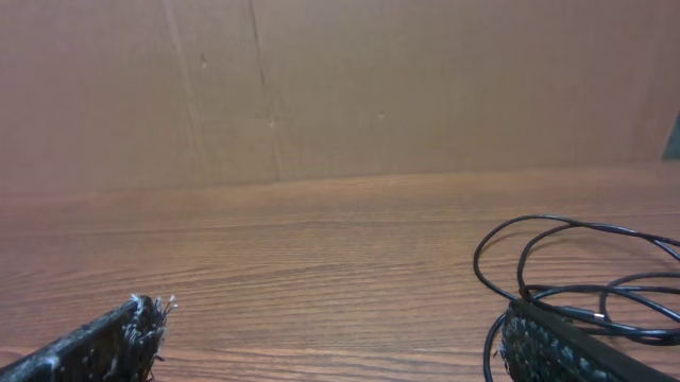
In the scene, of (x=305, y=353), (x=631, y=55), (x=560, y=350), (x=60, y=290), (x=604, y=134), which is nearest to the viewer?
(x=560, y=350)

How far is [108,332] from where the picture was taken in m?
0.075

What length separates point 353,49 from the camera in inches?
21.67

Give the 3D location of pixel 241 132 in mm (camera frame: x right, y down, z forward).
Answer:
(-173, -104, 625)

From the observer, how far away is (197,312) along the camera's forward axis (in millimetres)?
360

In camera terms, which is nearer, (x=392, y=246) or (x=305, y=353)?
(x=305, y=353)

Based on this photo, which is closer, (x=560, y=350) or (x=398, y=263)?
(x=560, y=350)

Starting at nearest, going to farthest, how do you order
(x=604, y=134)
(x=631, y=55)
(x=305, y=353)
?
(x=305, y=353) < (x=631, y=55) < (x=604, y=134)

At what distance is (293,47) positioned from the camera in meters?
0.556

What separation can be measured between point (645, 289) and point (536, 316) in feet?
1.174

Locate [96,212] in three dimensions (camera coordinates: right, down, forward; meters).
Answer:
(-0.427, 0.042, 0.606)

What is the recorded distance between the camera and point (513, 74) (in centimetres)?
54.5

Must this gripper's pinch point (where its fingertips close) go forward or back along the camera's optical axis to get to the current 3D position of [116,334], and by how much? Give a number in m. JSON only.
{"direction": "back", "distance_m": 0.018}

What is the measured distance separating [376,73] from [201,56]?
294mm

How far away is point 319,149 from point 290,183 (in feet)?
0.276

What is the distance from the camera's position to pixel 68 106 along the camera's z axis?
0.632 meters

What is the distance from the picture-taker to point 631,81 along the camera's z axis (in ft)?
1.753

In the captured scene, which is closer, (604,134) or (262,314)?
(262,314)

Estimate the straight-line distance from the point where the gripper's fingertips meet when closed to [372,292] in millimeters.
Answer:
280

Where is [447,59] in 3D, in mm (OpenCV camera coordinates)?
(176, -205, 544)

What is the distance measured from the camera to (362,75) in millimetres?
566

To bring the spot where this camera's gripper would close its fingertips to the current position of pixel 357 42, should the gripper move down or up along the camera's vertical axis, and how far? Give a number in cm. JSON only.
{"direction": "up", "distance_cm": 26.7}

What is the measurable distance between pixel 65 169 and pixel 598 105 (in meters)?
0.988

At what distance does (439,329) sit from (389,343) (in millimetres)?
48

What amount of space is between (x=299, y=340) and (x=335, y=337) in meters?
0.033

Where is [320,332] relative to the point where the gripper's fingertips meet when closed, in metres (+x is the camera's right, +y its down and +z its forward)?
(-0.015, 0.099, 0.226)

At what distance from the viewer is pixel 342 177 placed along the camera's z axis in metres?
0.643
